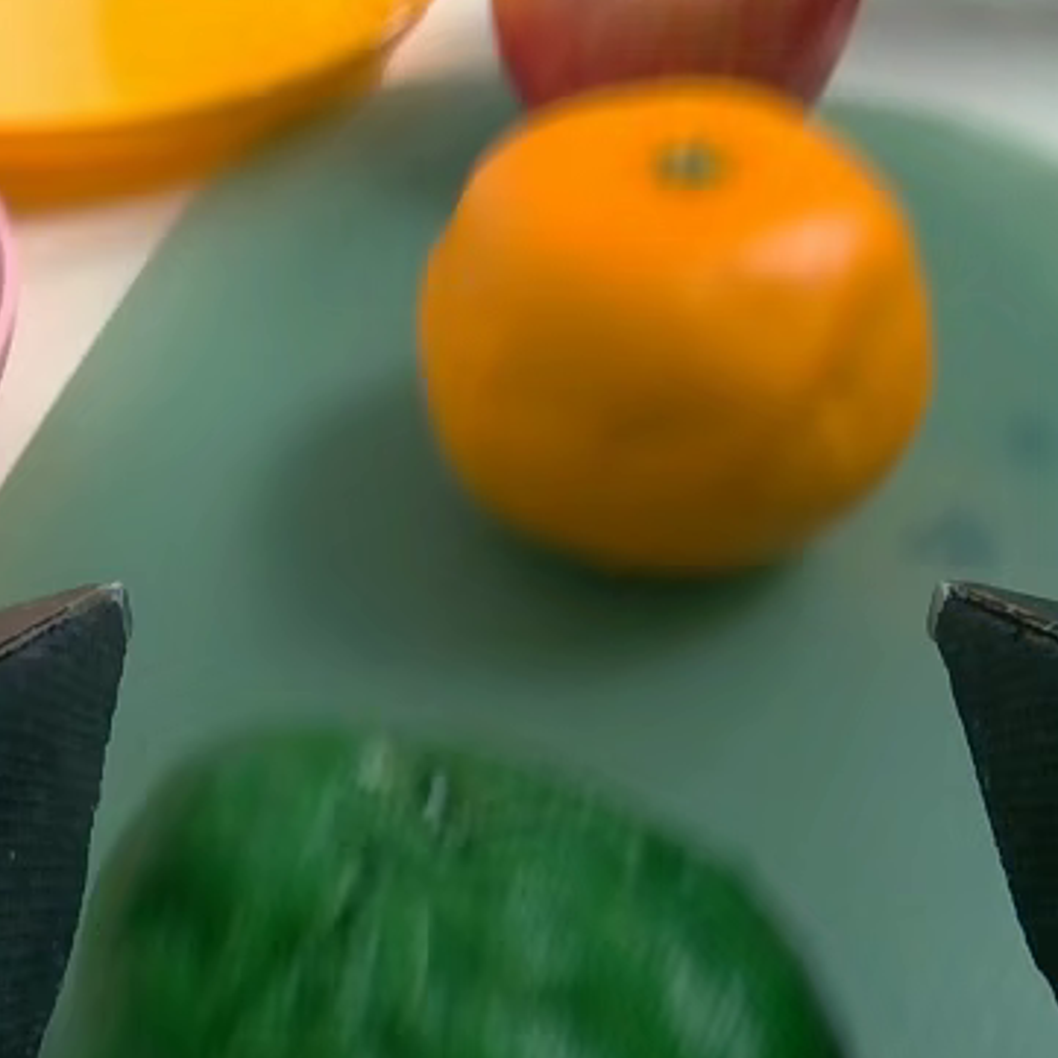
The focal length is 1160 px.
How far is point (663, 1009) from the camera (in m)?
0.084
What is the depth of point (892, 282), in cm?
15.1
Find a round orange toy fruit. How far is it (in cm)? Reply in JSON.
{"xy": [672, 315], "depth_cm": 14.5}
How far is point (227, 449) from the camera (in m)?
0.207
